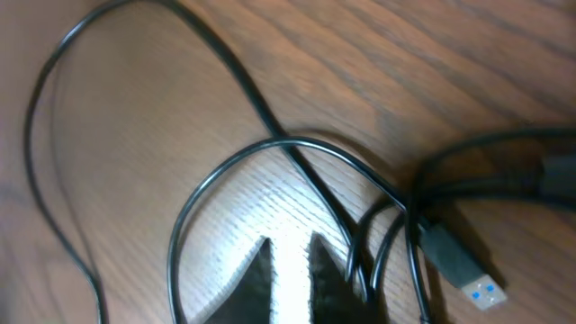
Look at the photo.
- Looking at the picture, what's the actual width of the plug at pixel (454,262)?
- About 0.5in.
